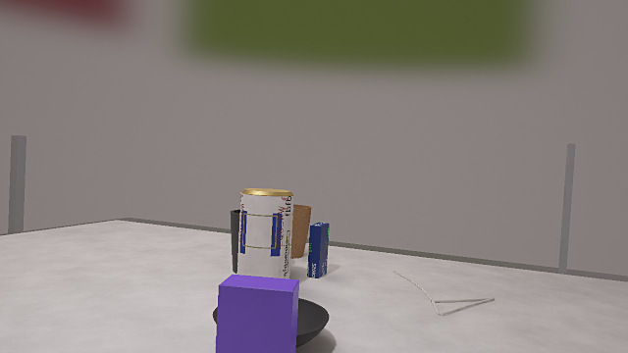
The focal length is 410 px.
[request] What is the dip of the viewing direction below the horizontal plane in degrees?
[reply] 2
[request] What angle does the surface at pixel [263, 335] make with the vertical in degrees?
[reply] 0
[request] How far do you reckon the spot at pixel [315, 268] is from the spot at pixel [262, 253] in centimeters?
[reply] 11.0
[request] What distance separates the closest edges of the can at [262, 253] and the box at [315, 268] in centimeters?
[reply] 4.4
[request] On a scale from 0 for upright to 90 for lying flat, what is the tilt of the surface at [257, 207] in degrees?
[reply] 0
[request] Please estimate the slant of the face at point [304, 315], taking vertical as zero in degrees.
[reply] 42
